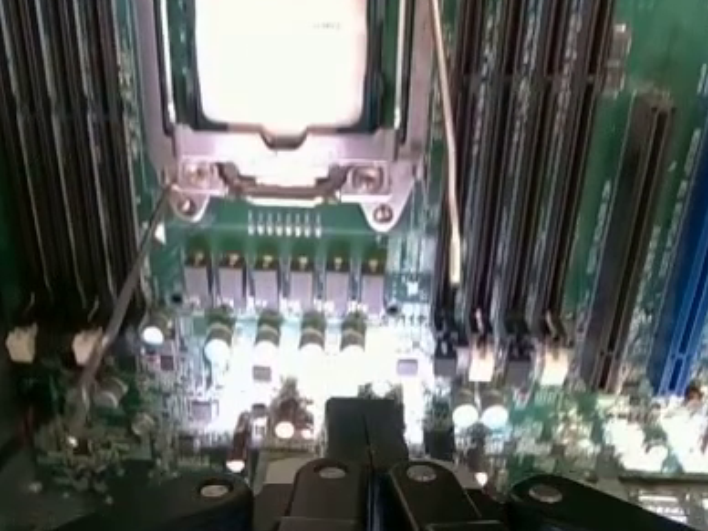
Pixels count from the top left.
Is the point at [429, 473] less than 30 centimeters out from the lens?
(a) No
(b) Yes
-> b
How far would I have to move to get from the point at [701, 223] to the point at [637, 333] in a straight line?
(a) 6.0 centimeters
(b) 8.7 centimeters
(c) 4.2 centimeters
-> c
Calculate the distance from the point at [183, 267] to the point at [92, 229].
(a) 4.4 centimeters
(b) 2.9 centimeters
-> b
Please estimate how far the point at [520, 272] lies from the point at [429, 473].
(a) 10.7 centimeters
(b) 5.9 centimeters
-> a
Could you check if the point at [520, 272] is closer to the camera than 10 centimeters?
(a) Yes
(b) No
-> b
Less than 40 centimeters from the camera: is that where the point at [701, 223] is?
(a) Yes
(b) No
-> a
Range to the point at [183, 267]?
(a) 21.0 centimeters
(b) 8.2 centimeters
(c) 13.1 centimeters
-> a
